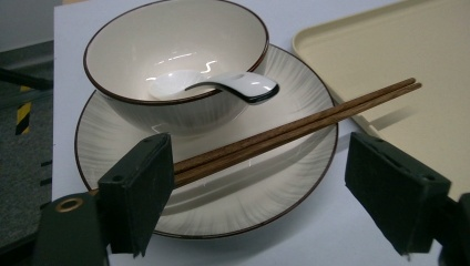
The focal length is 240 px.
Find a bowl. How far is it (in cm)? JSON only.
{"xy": [204, 36], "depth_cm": 19.5}
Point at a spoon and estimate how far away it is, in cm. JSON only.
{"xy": [252, 85], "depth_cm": 10.1}
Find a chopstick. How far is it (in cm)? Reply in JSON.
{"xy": [206, 163], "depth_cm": 12.8}
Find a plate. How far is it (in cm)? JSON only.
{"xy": [231, 202], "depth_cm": 15.5}
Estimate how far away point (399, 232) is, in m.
0.07
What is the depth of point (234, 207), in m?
0.15
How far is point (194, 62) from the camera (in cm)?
20.0
